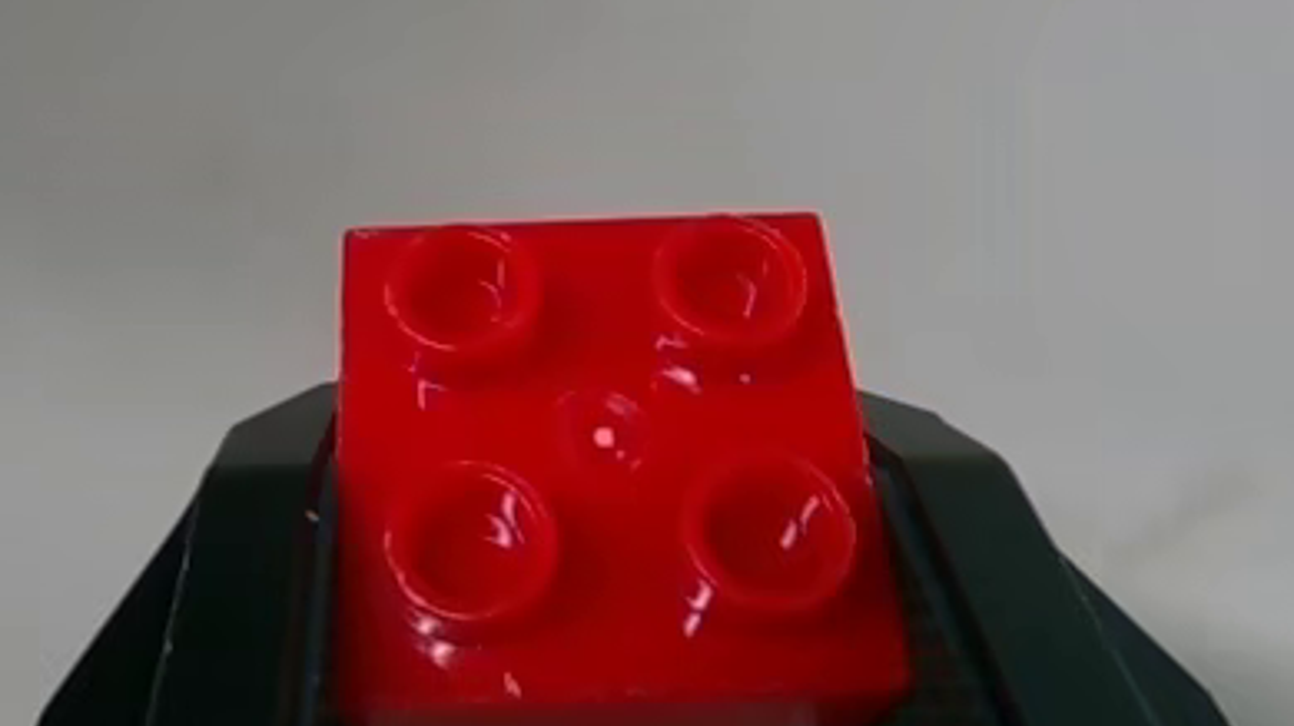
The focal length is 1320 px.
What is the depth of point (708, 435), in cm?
7.8
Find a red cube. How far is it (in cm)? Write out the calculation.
Location: (622, 611)
Endpoints: (341, 532), (878, 513)
Size in pixels = sqrt((878 - 341)**2 + (532 - 513)**2) = 537 px
True size ~ 3.1 cm
Depth = focal length * true size / size in pixels = 1320 * 3.1 / 537 = 7.6 cm
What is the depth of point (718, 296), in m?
0.082
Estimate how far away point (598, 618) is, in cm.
7.3
